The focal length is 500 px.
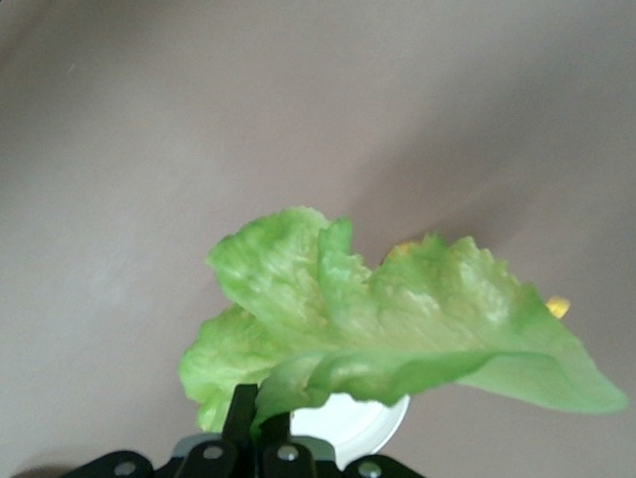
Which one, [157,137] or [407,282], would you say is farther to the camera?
[157,137]

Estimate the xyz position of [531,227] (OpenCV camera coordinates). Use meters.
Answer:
(0.201, -0.011, 0.478)

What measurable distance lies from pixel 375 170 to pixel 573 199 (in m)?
0.19

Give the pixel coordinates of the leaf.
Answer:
[386,324]

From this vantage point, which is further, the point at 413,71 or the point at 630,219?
the point at 630,219

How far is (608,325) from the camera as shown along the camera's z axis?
49.9 centimetres

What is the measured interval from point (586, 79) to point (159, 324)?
463 millimetres

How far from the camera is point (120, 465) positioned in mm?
108

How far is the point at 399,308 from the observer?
15.8 centimetres

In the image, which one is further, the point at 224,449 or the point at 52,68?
the point at 52,68

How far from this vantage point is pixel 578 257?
0.48 m

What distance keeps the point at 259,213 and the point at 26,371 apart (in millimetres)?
293

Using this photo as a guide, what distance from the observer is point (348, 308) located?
6.23 inches

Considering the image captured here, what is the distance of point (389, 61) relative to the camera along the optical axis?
17.65 inches

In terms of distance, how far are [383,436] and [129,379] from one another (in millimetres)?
261

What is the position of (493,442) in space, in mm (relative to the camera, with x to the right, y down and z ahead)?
(181, 210, 521)

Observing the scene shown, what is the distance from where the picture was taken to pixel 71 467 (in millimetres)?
518

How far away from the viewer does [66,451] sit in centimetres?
51.5
